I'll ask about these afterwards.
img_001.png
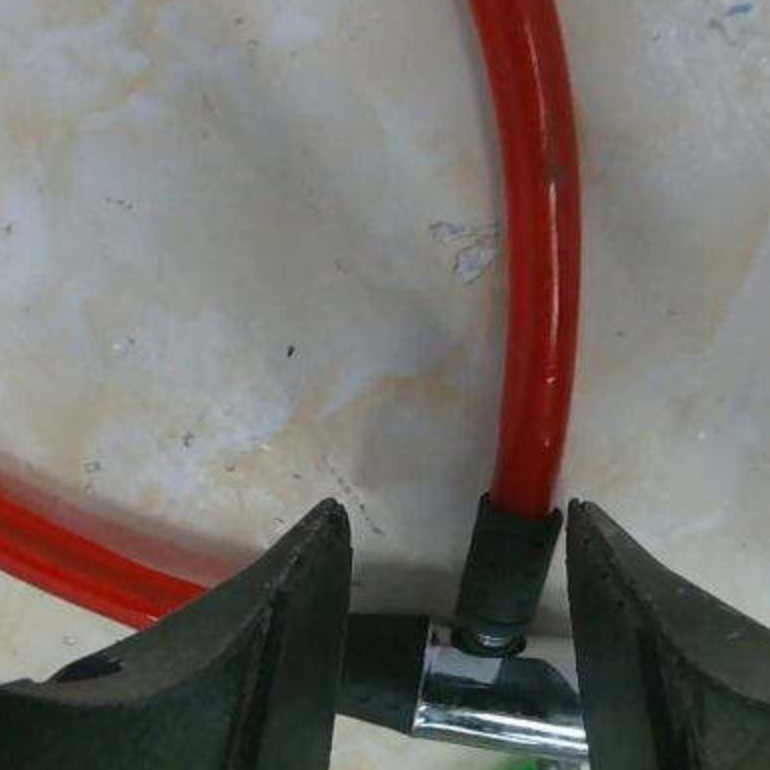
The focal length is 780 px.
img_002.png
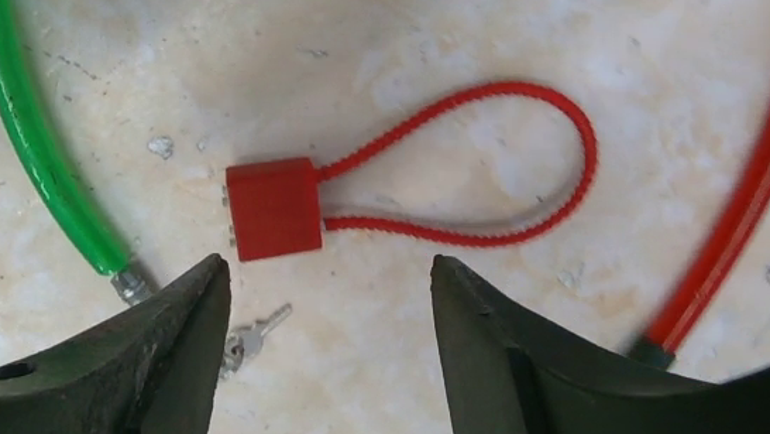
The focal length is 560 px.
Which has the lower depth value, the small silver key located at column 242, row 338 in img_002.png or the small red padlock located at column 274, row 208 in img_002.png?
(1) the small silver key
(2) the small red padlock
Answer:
(2) the small red padlock
